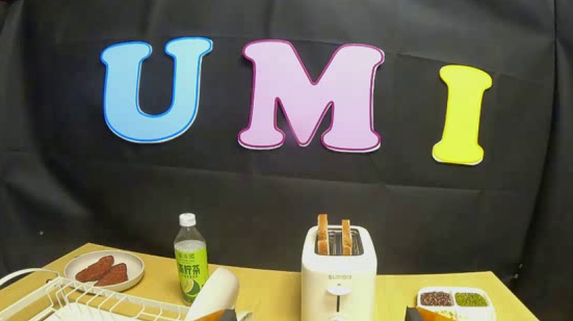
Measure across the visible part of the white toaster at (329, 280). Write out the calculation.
Actual span ≈ 11.1 cm
Opposite edges: (302, 280), (374, 280)
Span in the image = 374 − 302 = 72 px
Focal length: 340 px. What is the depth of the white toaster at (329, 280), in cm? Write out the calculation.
Distance = focal length × actual span / span in the image = 340 × 11.1 / 72 = 52.4 cm
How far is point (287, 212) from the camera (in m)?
0.823
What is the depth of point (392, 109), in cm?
81.7
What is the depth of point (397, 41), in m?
0.805
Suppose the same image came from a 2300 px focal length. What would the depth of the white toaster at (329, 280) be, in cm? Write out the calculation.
Distance = focal length × actual span / span in the image = 2300 × 11.1 / 72 = 354.6 cm
